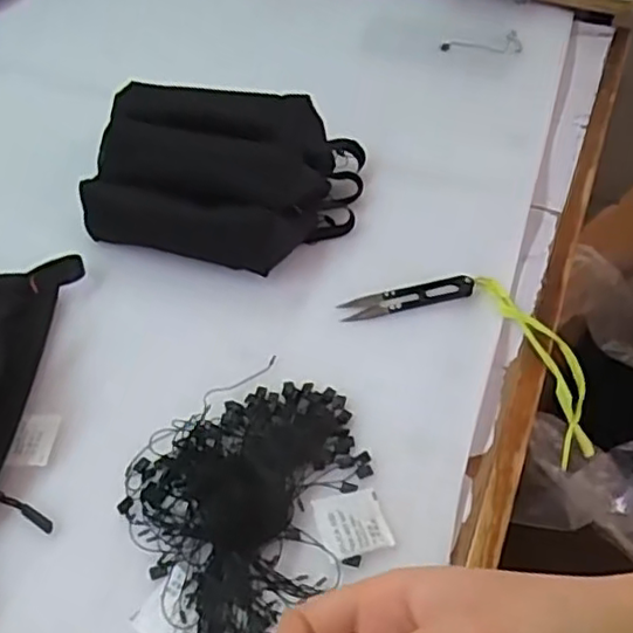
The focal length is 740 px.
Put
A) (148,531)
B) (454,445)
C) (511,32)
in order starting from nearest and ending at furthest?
(148,531)
(454,445)
(511,32)

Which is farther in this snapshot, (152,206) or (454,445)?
(152,206)

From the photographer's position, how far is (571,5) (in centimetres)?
85.1

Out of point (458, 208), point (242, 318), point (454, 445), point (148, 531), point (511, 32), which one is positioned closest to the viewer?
point (148, 531)

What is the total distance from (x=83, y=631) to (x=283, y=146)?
1.191ft

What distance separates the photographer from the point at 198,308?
1.808 feet

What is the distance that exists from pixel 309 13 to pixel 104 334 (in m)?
0.46

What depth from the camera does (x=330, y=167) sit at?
64.5 cm

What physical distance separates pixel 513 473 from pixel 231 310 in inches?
9.01

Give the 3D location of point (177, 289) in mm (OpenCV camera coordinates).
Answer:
(-107, -21, 563)

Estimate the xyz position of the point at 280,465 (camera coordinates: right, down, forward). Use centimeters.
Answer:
(-2.3, 9.4, 47.0)

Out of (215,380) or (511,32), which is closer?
(215,380)

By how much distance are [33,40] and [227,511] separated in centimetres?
64.8

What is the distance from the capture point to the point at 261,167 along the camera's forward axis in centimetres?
56.9

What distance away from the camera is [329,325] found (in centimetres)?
55.4

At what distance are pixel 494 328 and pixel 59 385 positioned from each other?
316mm

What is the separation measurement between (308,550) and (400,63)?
1.782 ft

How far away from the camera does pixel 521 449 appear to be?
497 millimetres

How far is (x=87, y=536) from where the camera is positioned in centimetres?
44.4

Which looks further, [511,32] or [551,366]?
[511,32]

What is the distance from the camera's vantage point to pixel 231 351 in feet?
1.75

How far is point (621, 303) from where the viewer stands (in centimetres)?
93.1

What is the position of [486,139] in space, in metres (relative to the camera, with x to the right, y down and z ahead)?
(0.177, -0.184, 0.773)
